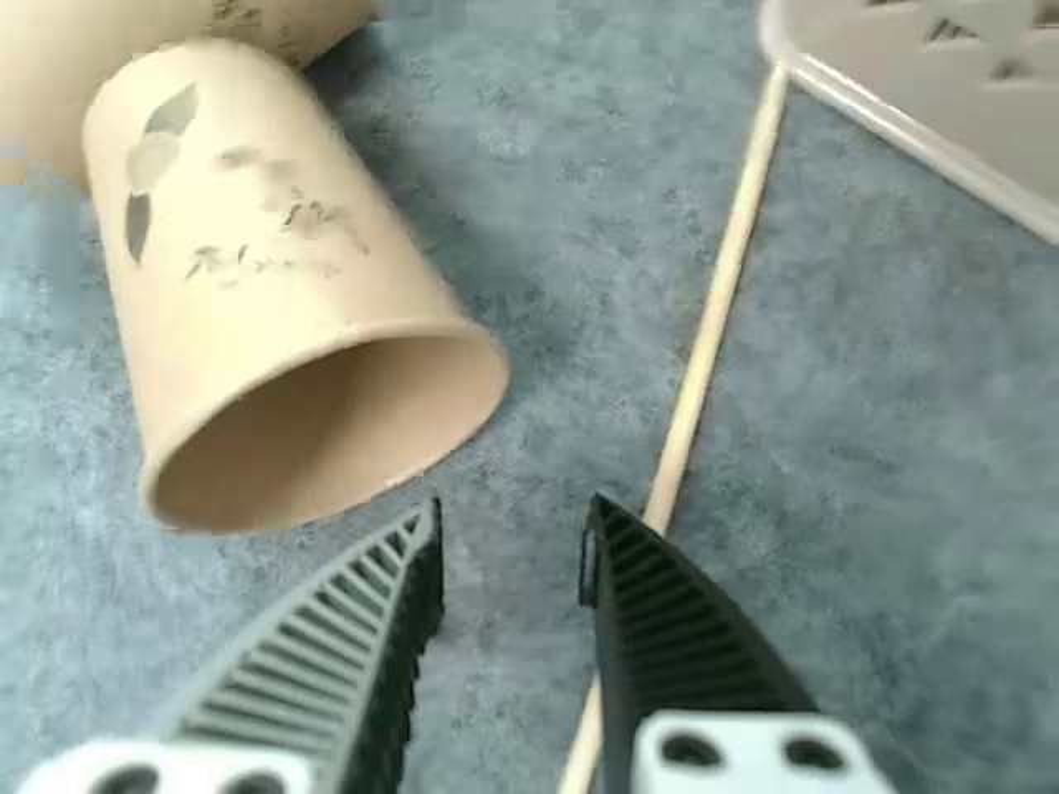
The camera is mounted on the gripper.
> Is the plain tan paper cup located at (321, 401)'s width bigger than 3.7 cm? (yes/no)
yes
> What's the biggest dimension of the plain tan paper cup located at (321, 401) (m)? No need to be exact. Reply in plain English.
The real-world length of the plain tan paper cup located at (321, 401) comes to approximately 0.09 m.
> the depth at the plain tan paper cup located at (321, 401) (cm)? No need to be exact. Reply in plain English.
The distance between the lens and the plain tan paper cup located at (321, 401) is 16 cm.
